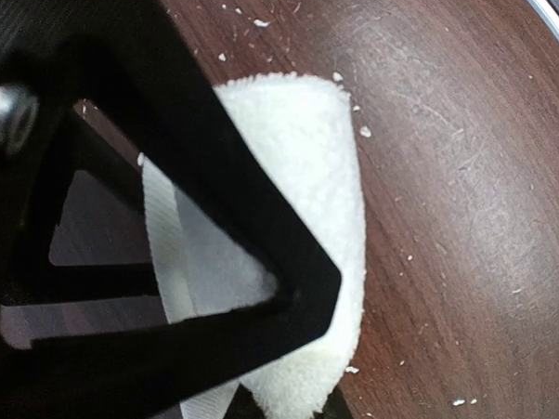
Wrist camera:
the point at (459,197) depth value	10 centimetres
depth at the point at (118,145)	13 centimetres
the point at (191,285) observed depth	9 centimetres
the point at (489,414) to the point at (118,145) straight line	21 centimetres
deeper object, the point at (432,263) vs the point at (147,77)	The point at (432,263)
